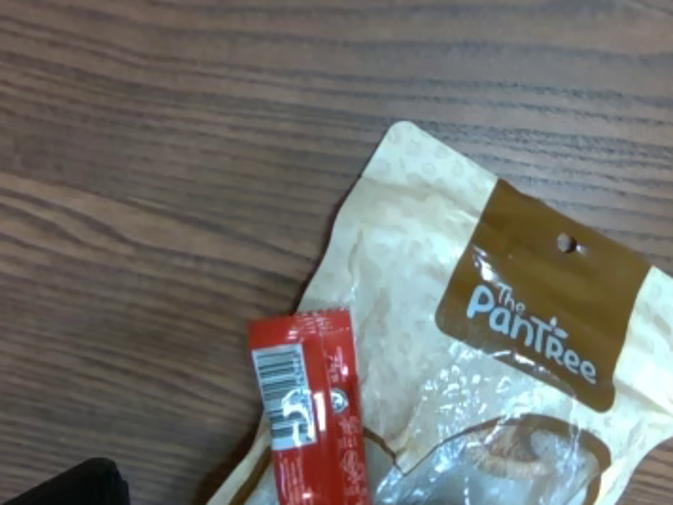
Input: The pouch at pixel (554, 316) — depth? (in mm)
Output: Somewhere near 203 millimetres.
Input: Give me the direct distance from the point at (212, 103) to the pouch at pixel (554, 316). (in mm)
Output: They're about 141 millimetres apart.
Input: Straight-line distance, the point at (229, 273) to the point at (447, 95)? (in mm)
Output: Just about 101 millimetres.
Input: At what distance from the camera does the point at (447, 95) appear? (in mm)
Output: The camera is 225 millimetres from the point at (447, 95).
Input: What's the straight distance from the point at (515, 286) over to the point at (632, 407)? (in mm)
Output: Approximately 60 millimetres.
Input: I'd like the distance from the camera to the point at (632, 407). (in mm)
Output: Estimated at 200 millimetres.
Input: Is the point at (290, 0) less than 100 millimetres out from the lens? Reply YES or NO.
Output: NO
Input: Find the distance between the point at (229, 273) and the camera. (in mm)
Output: That's 226 millimetres.
